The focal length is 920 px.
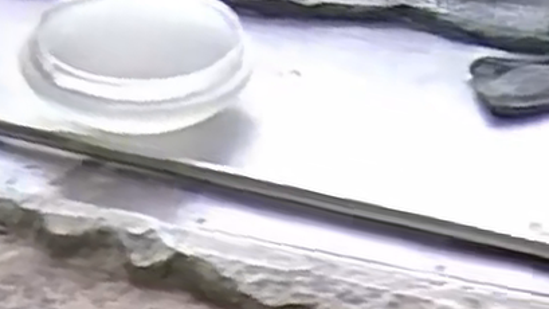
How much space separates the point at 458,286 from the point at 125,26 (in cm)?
42.3

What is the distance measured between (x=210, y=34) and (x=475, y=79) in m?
0.250

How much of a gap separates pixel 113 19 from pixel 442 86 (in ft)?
1.040

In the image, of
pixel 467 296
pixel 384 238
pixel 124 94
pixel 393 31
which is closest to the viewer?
pixel 467 296

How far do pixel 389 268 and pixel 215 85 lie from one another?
0.722 ft

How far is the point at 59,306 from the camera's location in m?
0.674

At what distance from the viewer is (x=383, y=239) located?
0.684 meters

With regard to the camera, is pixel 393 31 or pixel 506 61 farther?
pixel 393 31

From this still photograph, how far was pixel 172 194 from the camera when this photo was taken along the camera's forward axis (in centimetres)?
76.4

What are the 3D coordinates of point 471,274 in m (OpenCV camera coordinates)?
(0.139, 0.085, 0.644)

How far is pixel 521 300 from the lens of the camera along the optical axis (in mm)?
611

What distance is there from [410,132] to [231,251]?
26.5cm

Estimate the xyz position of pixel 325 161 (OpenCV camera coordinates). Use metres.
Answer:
(0.051, 0.007, 0.919)

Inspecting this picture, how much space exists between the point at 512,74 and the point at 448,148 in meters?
0.087

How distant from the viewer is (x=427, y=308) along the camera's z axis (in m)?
0.609

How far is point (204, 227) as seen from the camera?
0.718 m

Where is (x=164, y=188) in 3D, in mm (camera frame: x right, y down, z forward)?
(-91, 28, 771)

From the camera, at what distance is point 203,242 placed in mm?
691

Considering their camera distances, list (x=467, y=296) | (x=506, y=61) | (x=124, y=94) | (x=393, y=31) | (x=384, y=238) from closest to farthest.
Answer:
(x=467, y=296)
(x=384, y=238)
(x=124, y=94)
(x=506, y=61)
(x=393, y=31)

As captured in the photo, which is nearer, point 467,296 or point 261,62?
point 467,296

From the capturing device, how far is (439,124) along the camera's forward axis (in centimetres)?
84.7

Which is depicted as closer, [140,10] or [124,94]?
[124,94]

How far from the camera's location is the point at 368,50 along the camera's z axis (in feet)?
3.008
